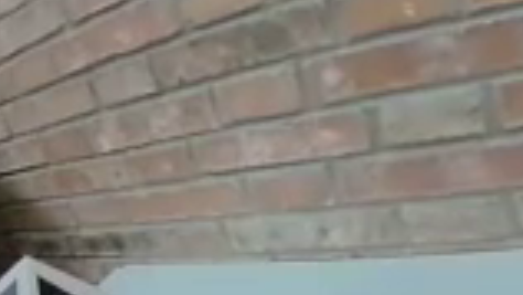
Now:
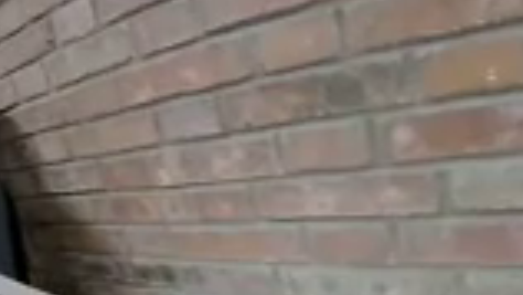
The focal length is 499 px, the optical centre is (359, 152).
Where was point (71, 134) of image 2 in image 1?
[9, 111]
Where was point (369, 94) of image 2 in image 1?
[295, 39]
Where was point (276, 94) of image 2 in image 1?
[206, 48]
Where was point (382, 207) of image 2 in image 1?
[316, 149]
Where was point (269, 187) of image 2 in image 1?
[207, 141]
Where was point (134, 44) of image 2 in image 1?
[64, 12]
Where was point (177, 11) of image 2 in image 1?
out of view
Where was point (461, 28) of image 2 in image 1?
out of view
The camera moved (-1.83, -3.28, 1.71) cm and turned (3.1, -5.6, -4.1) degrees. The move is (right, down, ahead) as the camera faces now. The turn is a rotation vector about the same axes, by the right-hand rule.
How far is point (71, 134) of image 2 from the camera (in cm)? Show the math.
Match in image 1: (9, 111)
Lens distortion: too large to triangulate
Estimated depth: about 72.3 cm
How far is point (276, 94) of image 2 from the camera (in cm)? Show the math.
Match in image 1: (206, 48)
Lens distortion: too large to triangulate
Estimated depth: about 53.0 cm
